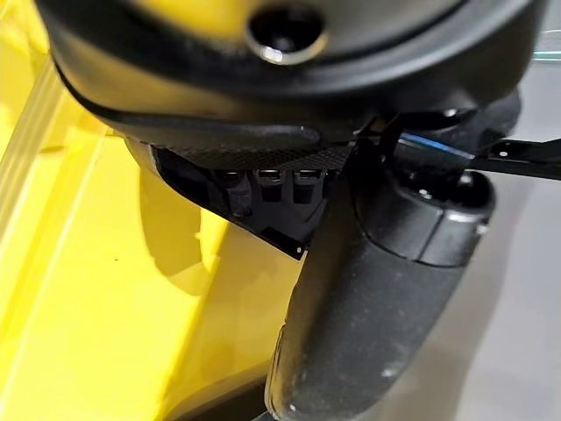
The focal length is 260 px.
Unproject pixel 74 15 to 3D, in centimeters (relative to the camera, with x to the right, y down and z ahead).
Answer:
(-3.4, -3.3, 4.1)

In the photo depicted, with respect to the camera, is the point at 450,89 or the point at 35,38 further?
the point at 35,38

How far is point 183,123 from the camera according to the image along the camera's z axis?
56mm

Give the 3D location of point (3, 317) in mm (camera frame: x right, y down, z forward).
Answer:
(-138, 46, 125)

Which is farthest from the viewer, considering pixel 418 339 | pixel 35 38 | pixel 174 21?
pixel 35 38

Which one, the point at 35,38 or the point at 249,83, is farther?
the point at 35,38

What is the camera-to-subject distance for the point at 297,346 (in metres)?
0.08

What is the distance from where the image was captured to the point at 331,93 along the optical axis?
0.05m

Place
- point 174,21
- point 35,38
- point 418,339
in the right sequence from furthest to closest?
1. point 35,38
2. point 418,339
3. point 174,21

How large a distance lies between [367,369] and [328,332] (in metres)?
0.01

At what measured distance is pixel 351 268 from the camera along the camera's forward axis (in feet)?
0.21

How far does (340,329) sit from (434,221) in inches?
1.42

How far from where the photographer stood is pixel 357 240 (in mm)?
61

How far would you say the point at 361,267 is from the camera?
6.2cm

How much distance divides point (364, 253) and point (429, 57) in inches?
1.54

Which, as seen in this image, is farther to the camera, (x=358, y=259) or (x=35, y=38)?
(x=35, y=38)

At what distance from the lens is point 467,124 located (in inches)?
2.12

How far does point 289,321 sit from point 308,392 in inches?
0.82

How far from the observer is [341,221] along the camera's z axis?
0.07m

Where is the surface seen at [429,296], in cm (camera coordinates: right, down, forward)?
(3.1, 1.7, 6.0)

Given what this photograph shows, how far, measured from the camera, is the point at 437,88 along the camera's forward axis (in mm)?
48
